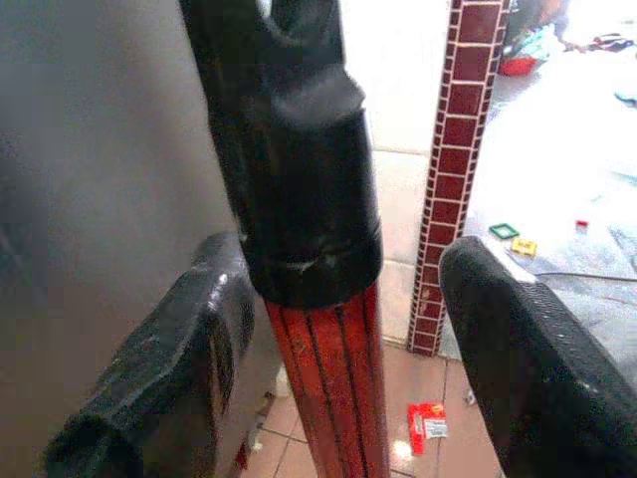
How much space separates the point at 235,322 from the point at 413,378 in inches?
36.07

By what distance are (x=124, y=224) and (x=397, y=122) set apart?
450 millimetres

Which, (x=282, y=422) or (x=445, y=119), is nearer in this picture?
(x=445, y=119)

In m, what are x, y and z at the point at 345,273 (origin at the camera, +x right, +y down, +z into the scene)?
(0.004, 0.006, 0.069)

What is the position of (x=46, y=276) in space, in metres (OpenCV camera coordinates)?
(-0.222, 0.033, 0.327)

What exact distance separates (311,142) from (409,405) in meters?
0.909

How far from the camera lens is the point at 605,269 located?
1165 millimetres

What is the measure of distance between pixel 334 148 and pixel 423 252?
2.499ft

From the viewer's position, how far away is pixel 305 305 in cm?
7.2

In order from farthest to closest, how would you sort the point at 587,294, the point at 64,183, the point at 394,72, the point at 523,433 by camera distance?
the point at 587,294
the point at 394,72
the point at 64,183
the point at 523,433

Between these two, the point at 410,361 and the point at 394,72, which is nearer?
the point at 394,72

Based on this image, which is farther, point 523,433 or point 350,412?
point 350,412

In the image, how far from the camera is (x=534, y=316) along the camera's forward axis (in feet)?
0.214

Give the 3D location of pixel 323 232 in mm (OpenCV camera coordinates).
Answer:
(0, 0, 64)

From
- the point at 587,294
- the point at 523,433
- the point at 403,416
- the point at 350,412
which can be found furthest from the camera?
the point at 587,294

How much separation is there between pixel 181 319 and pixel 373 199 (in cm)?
3.7

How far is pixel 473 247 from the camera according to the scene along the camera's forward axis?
3.67 inches

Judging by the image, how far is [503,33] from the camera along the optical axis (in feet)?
1.791

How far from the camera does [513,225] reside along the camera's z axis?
4.457ft

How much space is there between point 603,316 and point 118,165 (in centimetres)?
114.0

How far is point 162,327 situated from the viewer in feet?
0.215

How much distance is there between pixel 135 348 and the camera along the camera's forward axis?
62 millimetres

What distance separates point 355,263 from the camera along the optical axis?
6.9cm
